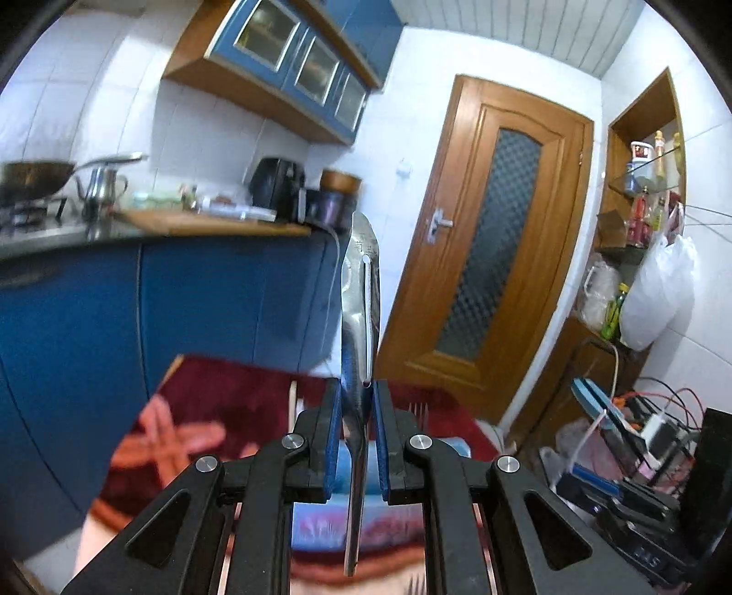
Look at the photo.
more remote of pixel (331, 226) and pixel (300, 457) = pixel (331, 226)
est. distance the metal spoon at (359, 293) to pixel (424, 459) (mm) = 73
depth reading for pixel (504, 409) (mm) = 1462
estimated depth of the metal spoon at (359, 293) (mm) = 122
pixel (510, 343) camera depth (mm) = 1376
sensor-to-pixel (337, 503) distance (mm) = 181
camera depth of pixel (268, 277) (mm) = 939
